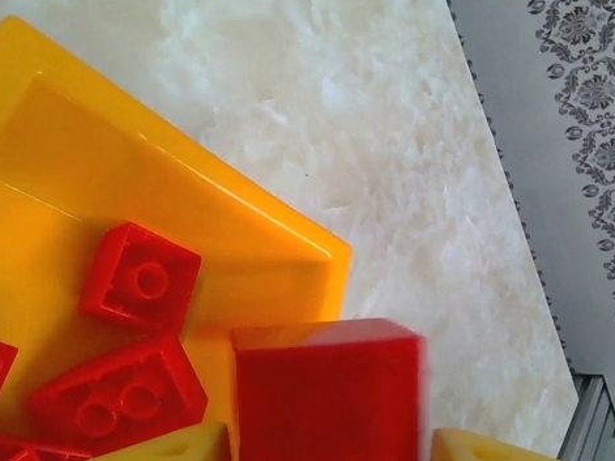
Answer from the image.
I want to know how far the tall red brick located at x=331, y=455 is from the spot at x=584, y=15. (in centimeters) 47.5 cm
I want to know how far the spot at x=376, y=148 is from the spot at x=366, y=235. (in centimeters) 6.0 cm
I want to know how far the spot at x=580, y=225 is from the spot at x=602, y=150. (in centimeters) 7.9 cm
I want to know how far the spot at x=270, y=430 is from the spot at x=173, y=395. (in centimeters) 11.0 cm
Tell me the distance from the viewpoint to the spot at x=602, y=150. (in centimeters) 46.4 cm
